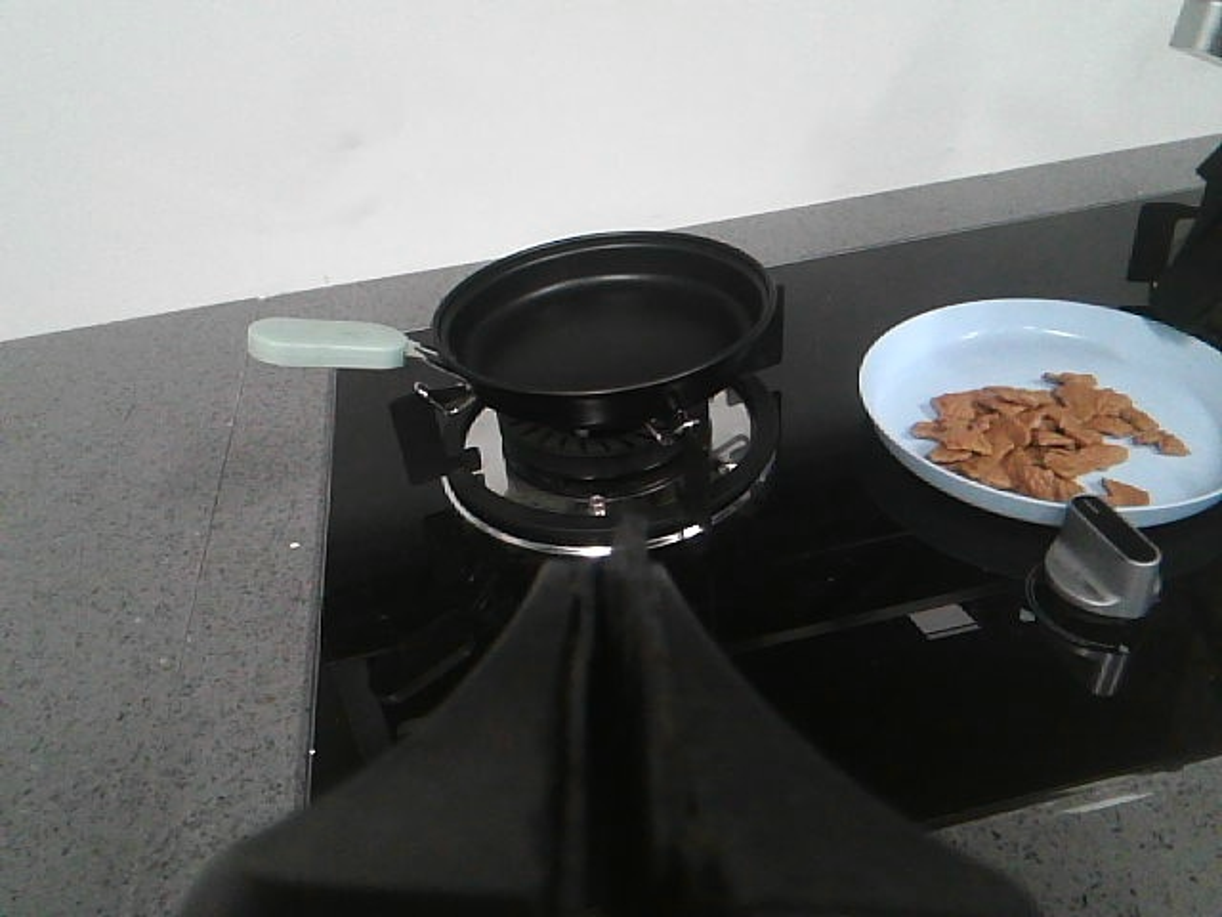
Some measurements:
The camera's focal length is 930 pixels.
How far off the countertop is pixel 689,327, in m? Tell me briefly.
Its height is 0.066 m.
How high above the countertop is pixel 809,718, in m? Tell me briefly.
Its height is 0.000 m.
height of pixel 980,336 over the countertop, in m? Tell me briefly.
It's 0.016 m up.
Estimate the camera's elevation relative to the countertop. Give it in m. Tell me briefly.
The camera is at 0.299 m.
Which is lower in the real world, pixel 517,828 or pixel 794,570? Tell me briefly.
It's pixel 794,570.
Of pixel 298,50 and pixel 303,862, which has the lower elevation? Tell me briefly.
Pixel 298,50 is lower.
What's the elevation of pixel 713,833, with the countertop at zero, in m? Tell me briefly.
Its height is 0.241 m.
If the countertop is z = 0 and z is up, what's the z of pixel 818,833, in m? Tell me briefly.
Its height is 0.240 m.
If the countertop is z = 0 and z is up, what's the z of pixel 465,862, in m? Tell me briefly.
Its height is 0.246 m.
